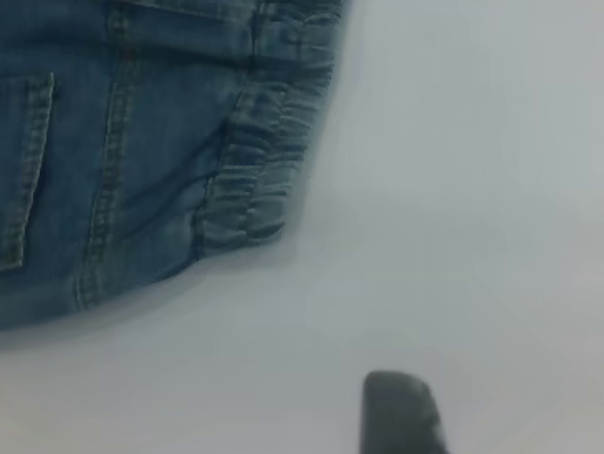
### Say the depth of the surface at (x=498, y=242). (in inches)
18.0 in

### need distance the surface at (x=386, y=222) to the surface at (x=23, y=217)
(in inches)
6.9 in

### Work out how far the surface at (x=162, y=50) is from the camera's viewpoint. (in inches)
20.5 in

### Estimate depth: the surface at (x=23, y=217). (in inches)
19.0 in

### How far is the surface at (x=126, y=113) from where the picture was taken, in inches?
19.9 in

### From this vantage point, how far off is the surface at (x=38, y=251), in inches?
18.7 in

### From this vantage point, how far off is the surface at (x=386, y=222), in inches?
18.4 in

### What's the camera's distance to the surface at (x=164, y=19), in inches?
20.4 in

